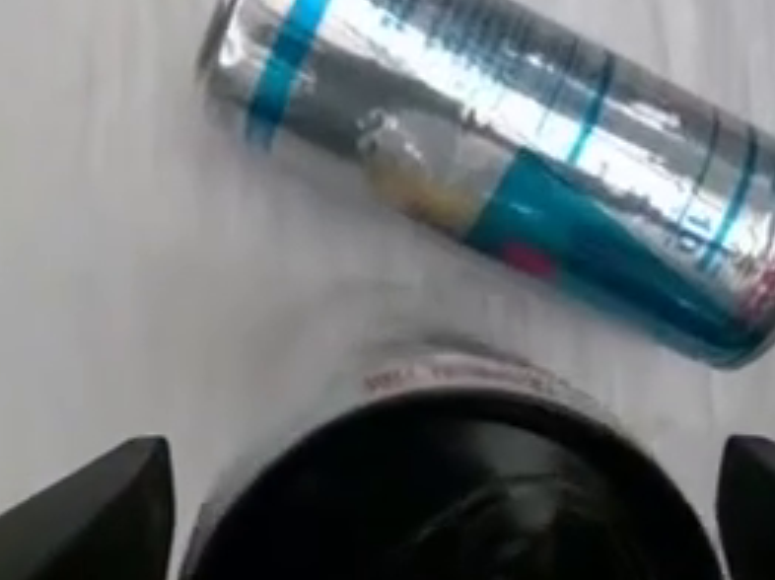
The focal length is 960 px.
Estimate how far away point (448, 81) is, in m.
0.19
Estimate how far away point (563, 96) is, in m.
0.19
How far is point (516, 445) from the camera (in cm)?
8.9
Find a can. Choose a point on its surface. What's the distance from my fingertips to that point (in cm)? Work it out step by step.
Where the fingertips would meet: at (455, 485), depth ≈ 10.9 cm
Can: at (436, 93), depth ≈ 19.4 cm
Ahead = object depth - fingertip depth = 19.4 - 10.9 = 8.5 cm
Right of the fingertips ≈ 0.4 cm
Down from the fingertips ≈ -6.5 cm
Straight-line distance = sqrt(ahead^2 + right^2 + down^2) = sqrt(8.5^2 + 0.4^2 + (-6.5)^2) = 10.7 cm
